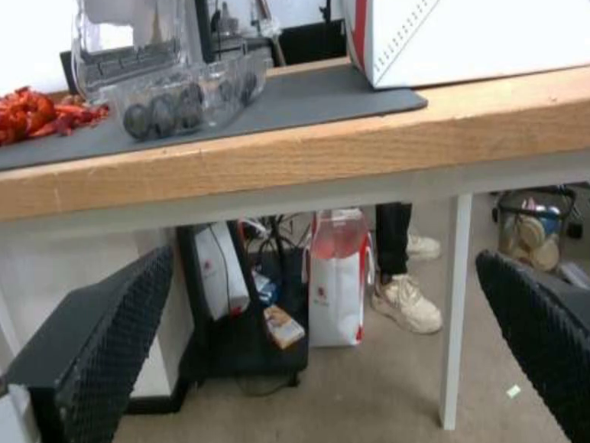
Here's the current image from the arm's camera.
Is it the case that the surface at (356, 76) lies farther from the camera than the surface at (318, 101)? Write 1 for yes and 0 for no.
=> 1
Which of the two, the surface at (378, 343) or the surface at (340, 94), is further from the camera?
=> the surface at (378, 343)
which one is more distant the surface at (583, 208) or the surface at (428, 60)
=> the surface at (583, 208)
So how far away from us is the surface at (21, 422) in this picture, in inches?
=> 2.3 inches
